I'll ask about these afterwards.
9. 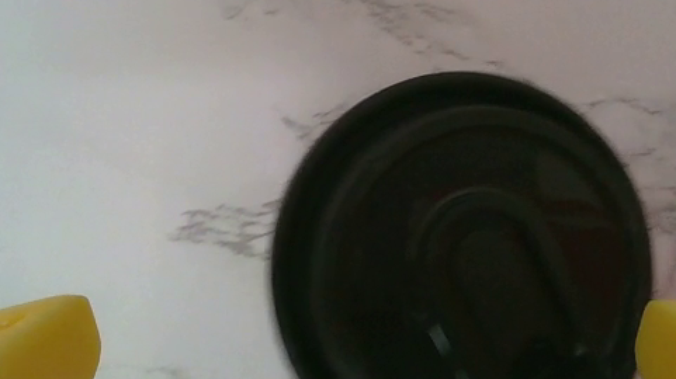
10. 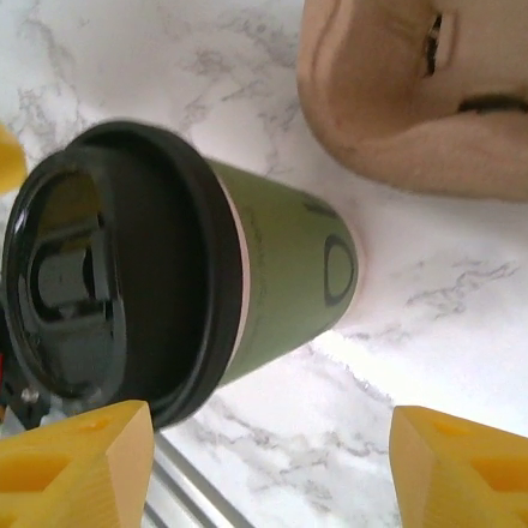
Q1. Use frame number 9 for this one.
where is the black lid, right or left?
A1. Right

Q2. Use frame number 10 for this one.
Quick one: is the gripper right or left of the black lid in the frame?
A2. Right

